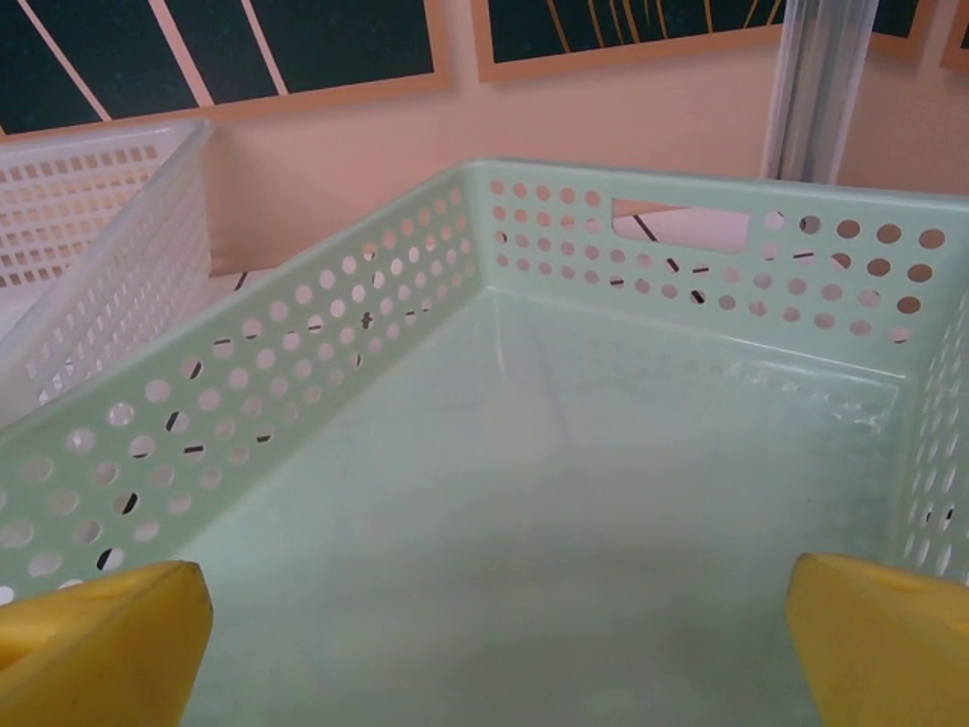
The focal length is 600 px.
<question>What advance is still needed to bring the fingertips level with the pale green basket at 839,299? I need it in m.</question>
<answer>around 0.185 meters</answer>
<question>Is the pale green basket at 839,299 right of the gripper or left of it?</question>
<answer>right</answer>
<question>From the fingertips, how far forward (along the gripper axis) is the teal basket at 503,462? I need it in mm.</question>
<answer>around 146 millimeters</answer>
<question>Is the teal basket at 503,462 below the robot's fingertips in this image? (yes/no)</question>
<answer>no</answer>
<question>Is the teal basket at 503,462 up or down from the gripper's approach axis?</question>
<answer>down</answer>
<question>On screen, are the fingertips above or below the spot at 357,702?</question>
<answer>above</answer>
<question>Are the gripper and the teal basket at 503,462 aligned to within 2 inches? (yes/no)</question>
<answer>no</answer>
